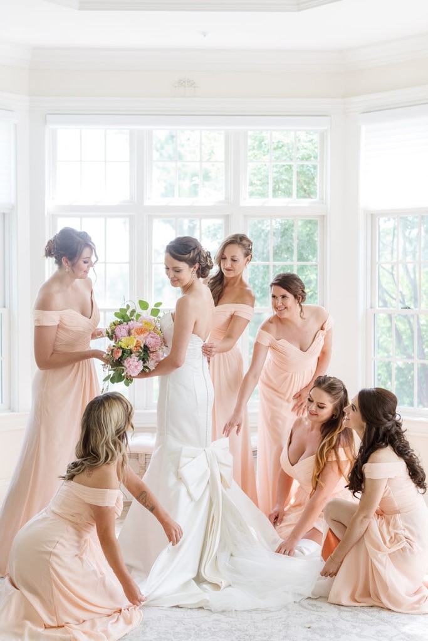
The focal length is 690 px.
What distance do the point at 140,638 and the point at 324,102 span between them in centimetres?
415

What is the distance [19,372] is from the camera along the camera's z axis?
17.6ft

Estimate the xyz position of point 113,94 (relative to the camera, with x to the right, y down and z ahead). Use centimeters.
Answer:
(-78, -176, 539)

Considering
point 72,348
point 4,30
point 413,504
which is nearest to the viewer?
point 413,504

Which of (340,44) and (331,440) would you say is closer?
(331,440)

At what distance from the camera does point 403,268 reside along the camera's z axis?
545 cm

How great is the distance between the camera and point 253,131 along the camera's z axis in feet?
18.3

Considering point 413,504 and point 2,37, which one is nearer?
point 413,504

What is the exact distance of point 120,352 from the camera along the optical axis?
353cm

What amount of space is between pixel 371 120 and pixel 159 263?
201 centimetres

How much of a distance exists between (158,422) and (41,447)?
2.29ft

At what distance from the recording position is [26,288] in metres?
5.37

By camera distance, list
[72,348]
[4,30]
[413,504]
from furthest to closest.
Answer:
1. [4,30]
2. [72,348]
3. [413,504]

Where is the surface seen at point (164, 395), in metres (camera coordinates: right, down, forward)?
(-0.26, 0.40, 3.66)

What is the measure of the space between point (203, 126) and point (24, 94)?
4.60 ft

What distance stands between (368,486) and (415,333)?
2395mm

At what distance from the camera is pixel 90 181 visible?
18.6 ft

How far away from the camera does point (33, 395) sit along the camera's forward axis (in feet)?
12.9

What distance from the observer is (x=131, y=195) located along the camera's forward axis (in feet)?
18.6

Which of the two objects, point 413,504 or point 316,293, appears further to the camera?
point 316,293

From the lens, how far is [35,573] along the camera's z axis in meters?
2.85

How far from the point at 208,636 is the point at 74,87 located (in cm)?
412

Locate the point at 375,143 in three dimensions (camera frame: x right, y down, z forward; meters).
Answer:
(1.25, -1.38, 5.40)
